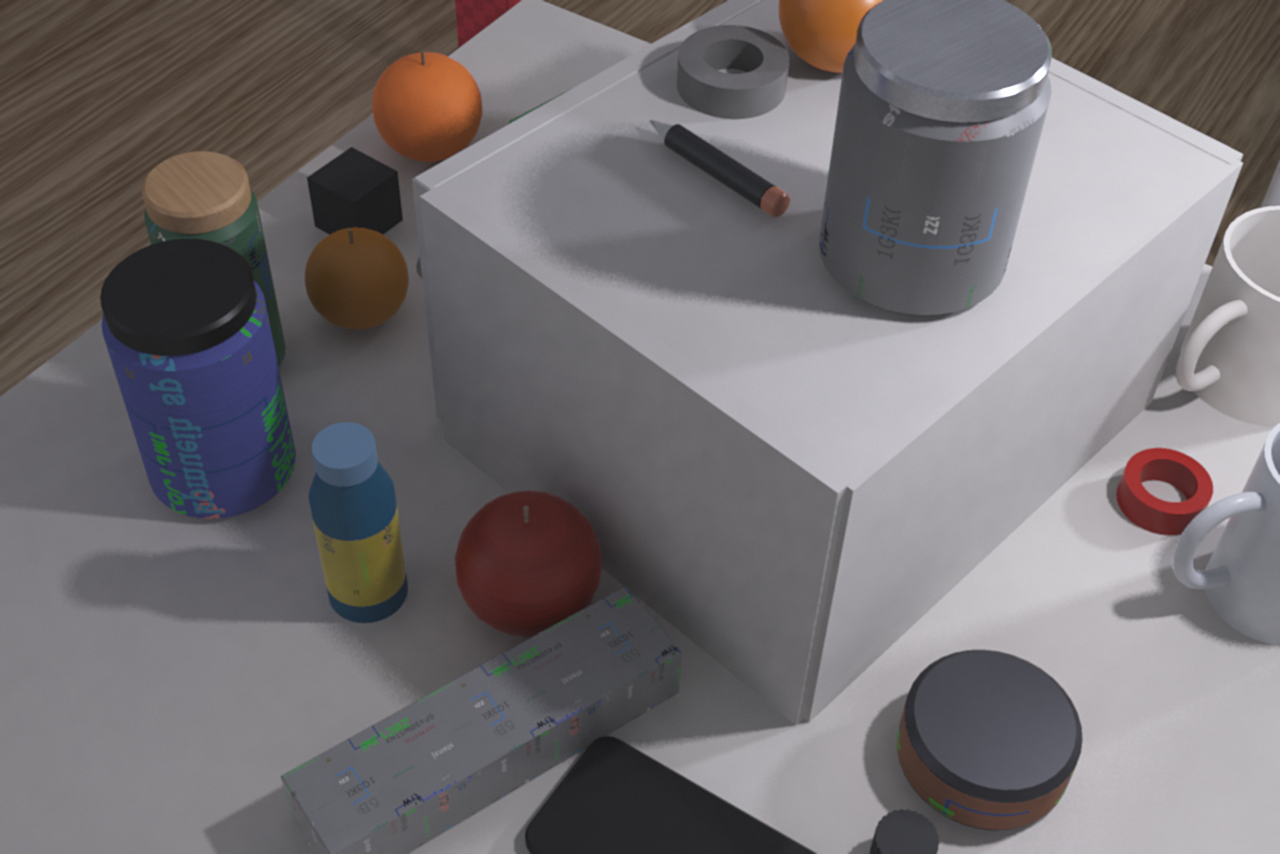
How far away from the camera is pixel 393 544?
0.799 metres

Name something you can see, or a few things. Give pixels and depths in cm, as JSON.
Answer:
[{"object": "jar", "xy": [933, 151], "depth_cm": 65.9}, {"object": "can", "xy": [988, 739], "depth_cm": 75.0}]

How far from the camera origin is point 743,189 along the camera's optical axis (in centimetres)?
78.1

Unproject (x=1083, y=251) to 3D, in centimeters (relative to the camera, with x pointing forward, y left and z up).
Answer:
(76.8, -21.6, 8.5)

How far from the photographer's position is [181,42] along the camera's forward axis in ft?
8.158

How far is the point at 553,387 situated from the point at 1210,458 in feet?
1.314

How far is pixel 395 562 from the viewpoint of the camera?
0.809m

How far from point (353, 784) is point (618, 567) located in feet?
0.627

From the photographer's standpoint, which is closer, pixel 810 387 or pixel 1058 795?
pixel 810 387

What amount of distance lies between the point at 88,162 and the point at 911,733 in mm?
1859

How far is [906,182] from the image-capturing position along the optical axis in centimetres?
67.5

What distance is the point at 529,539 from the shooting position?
0.782 meters

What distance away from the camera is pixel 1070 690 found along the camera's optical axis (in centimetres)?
81.1

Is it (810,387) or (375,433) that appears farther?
(375,433)

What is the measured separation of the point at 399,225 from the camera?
1045 mm

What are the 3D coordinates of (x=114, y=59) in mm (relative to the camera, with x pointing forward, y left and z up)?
(2451, 815, 570)

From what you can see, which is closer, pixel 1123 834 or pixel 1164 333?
pixel 1123 834

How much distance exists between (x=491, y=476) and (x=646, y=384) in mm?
199
